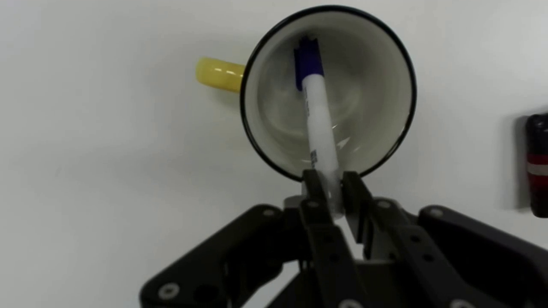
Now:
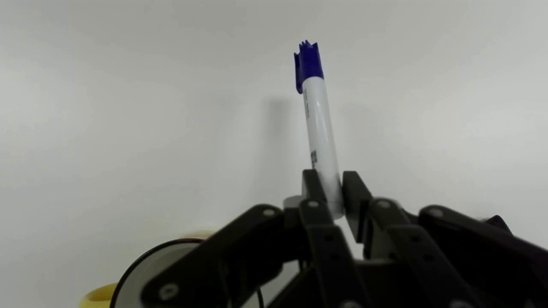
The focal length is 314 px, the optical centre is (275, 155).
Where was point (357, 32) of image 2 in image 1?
out of view
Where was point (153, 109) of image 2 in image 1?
out of view
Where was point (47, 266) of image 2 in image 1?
[126, 31]
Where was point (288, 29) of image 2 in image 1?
out of view
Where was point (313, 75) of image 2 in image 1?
moved
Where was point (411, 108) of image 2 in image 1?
out of view
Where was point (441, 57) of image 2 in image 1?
out of view
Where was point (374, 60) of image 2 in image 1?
out of view
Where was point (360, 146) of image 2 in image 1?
out of view
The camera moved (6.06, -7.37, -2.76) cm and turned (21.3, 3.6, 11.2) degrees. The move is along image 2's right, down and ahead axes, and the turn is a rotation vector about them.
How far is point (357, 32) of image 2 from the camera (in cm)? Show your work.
Same point in image 1: out of view, so can't triangulate
Depth by eye ≈ 31.5 cm
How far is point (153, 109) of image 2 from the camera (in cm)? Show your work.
Same point in image 1: out of view, so can't triangulate
Depth by eye ≈ 28.7 cm
